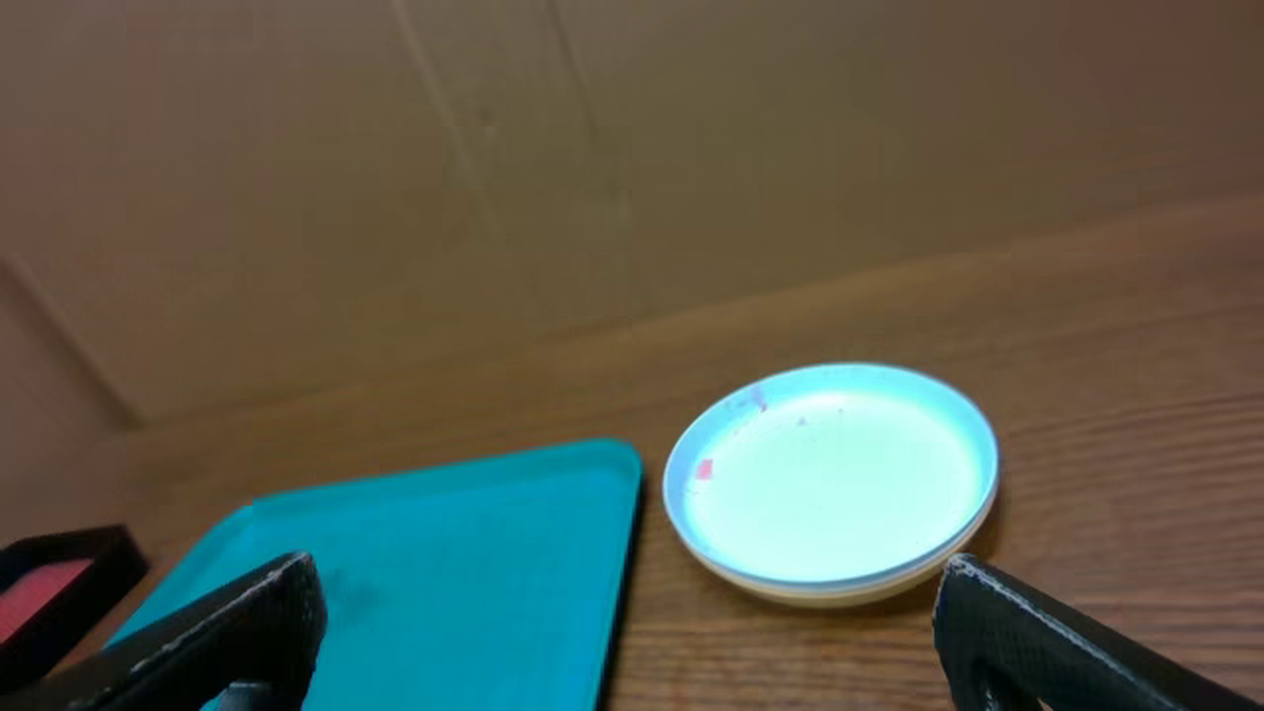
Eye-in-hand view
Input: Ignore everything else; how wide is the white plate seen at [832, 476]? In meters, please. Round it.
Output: ~0.18 meters
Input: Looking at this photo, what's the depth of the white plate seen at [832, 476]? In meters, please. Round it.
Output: ~0.39 meters
